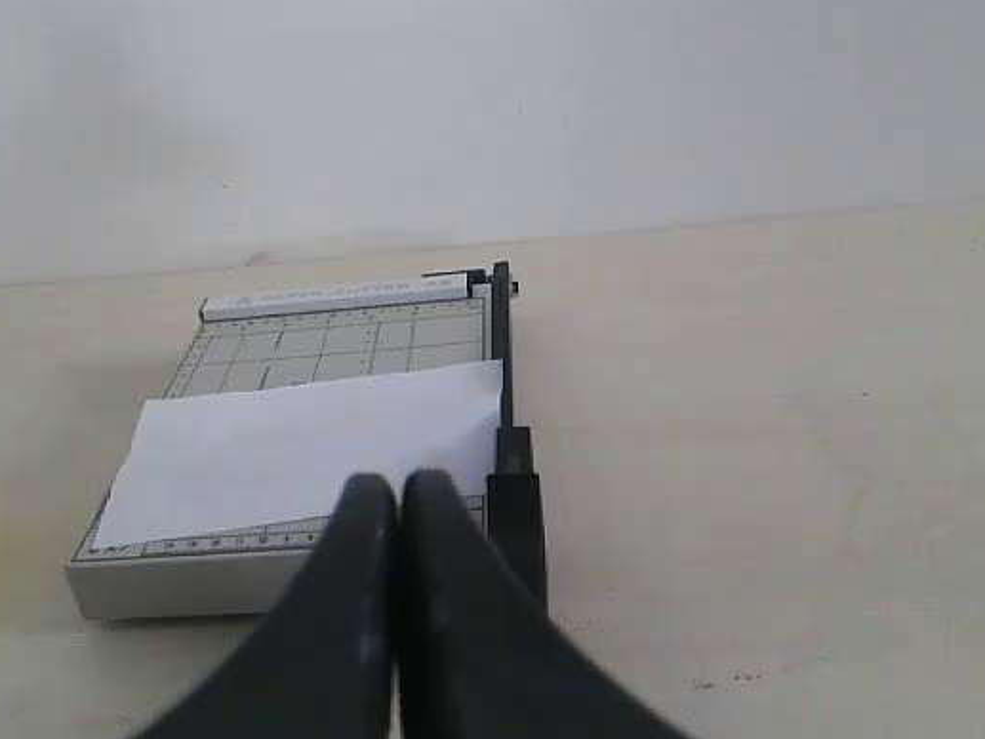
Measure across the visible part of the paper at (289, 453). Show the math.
Real size ≈ 17.7 cm
Endpoints: (119, 475), (495, 427)
Apparent size = √((495 − 119)² + (475 − 427)²) = 379 px
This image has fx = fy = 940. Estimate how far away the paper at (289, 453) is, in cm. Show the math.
Distance from the camera = focal length × real size ÷ apparent size = 940 × 17.7 ÷ 379 = 43.9 cm
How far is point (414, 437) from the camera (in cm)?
43.2
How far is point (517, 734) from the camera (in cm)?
6.5
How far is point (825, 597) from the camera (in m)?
0.37
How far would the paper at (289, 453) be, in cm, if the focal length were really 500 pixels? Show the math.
Distance from the camera = focal length × real size ÷ apparent size = 500 × 17.7 ÷ 379 = 23.4 cm
